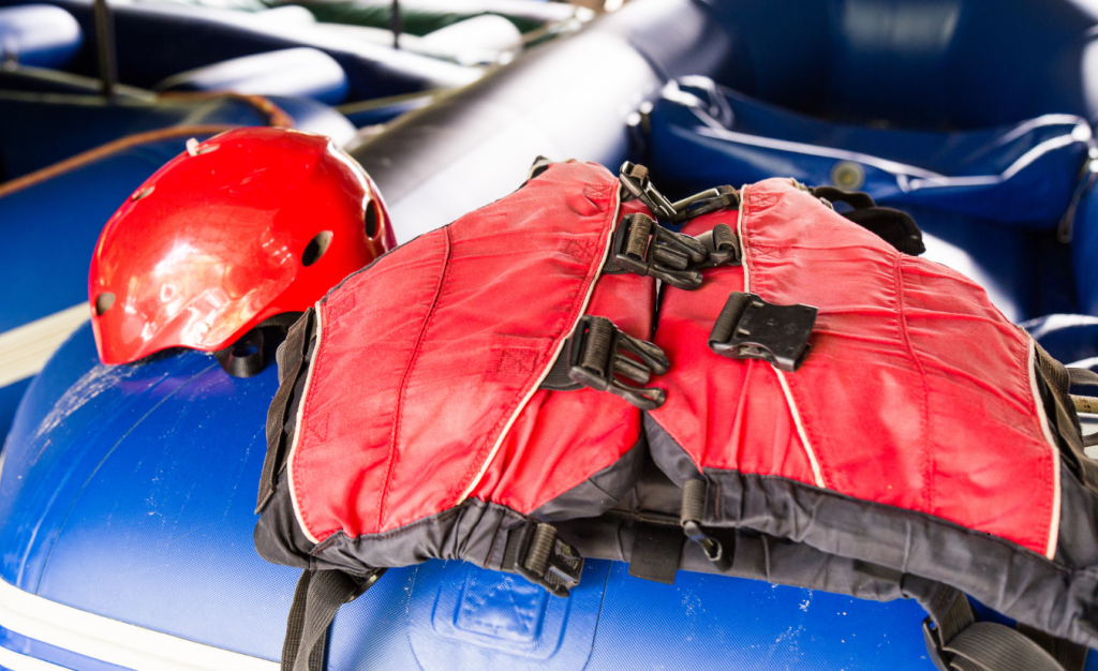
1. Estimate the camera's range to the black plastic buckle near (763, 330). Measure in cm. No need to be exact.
~56 cm
